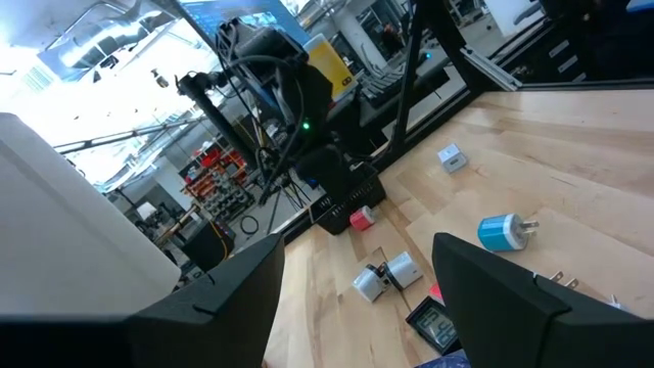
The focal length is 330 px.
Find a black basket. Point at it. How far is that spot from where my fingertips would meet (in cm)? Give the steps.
Where the fingertips would meet: pixel (360, 245), depth: about 11.0 cm
Black basket: pixel (330, 214), depth: about 61.8 cm
Forward = object depth - fingertip depth = 61.8 - 11.0 = 50.8 cm
Right of the fingertips: about -0.9 cm
Down from the fingertips: about 3.1 cm
Straight-line distance = sqrt(forward^2 + right^2 + down^2) = sqrt(50.8^2 + (-0.9)^2 + 3.1^2) = 50.9 cm
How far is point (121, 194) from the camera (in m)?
3.846
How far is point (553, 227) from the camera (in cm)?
30.7
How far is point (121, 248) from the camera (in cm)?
34.1
